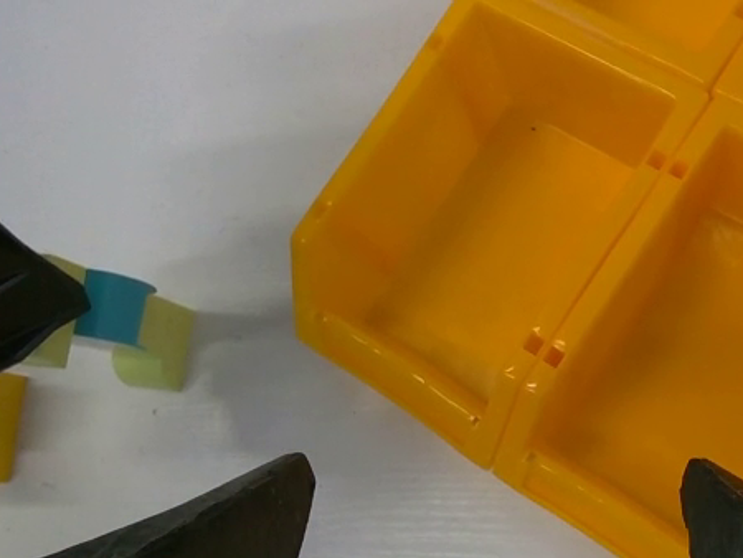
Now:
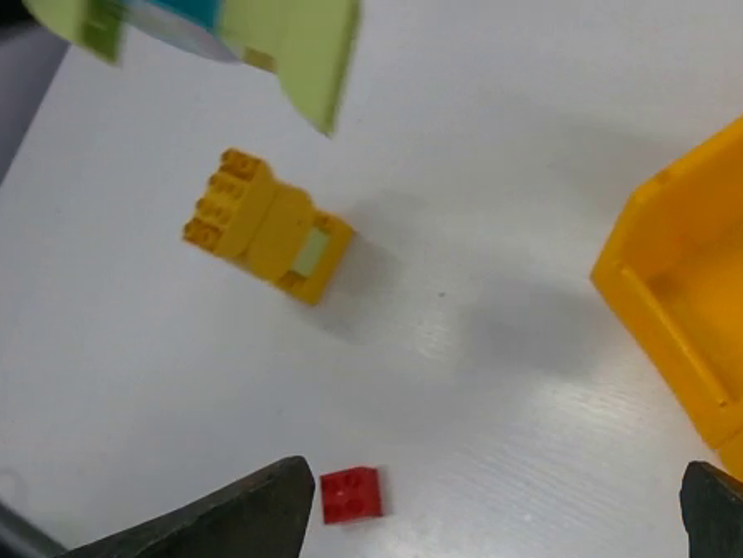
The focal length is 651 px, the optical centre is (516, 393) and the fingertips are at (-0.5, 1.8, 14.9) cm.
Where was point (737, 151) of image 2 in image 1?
[385, 157]
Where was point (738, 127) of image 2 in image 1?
[374, 133]
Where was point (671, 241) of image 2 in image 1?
[365, 268]
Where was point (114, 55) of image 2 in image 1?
out of view
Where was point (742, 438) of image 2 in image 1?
[504, 448]
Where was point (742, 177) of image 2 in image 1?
[408, 181]
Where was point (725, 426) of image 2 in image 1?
[487, 442]
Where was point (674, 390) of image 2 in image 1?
[426, 423]
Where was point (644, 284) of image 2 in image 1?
[353, 324]
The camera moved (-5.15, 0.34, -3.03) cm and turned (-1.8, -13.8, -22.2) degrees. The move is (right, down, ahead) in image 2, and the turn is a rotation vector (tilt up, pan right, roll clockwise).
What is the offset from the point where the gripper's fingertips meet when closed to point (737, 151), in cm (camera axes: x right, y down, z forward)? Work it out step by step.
Same point in image 1: (385, 157)
Lens distortion: small
Corrected for the turn = (385, 157) rotated by (1.8, 13.8, 22.2) degrees = (642, 132)
Parallax in x = 642 − 737 = -95 px
Pixels from centre = 642 − 516 = 126 px
Depth = (focal length × move right − pixels from centre × move ahead) / parallax = (651 × (-5.15) − 126 × (-3.03)) / (-95) = (-3352.65 − (-381.78)) / (-95) = -2970.87 / (-95) = 31.3 cm
Right of the camera ≈ 10.7 cm
Down from the camera ≈ -11.8 cm
Offset = (right, down, depth) − fingertips = (10.7, -11.8, 31.3) − (-0.5, 1.8, 14.9) = (11.2, -13.6, 16.4) cm
Between the fingers? no
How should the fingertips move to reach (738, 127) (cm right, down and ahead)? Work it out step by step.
Same point in image 1: (374, 133)
Lens distortion: small
Corrected for the turn = (374, 133) rotated by (1.8, 13.8, 22.2) degrees = (641, 106)
Parallax in x = 641 − 738 = -97 px
Pixels from centre = 641 − 516 = 125 px
Depth = (focal length × move right − pixels from centre × move ahead) / parallax = (651 × (-5.15) − 125 × (-3.03)) / (-97) = (-3352.65 − (-378.75)) / (-97) = -2973.9 / (-97) = 30.7 cm
Right of the camera = (x − centre x) × depth / focal length = (738 − 516) × 30.7 / 651 = 10.5 cm
Down from the camera = (y − centre y) × depth / focal length = (127 − 393) × 30.7 / 651 = -12.5 cm
Offset = (right, down, depth) − fingertips = (10.5, -12.5, 30.7) − (-0.5, 1.8, 14.9) = (11.0, -14.3, 15.8) cm
Between the fingers? no
